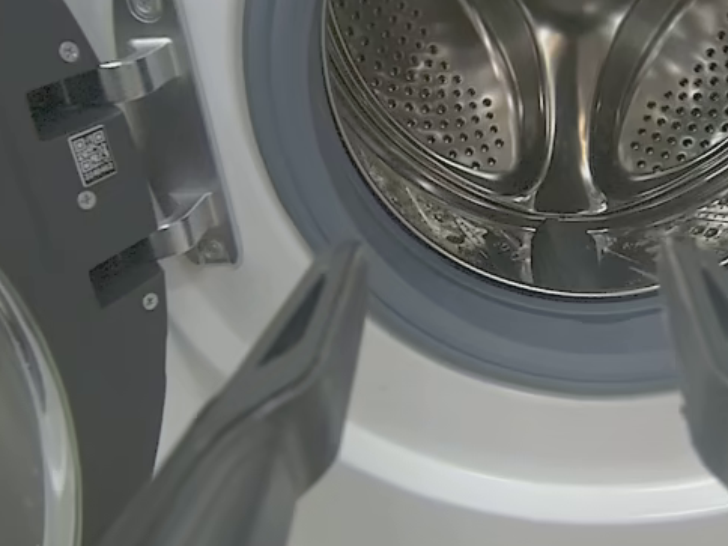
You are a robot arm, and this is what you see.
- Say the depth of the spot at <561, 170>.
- Around 749 mm.
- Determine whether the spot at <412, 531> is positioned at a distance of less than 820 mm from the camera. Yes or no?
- Yes.
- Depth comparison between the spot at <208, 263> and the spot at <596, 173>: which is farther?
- The spot at <596, 173>.
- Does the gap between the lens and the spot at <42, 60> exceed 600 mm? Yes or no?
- No.
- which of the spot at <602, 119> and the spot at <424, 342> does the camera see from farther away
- The spot at <602, 119>.
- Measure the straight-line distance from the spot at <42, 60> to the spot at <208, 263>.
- Around 144 mm.
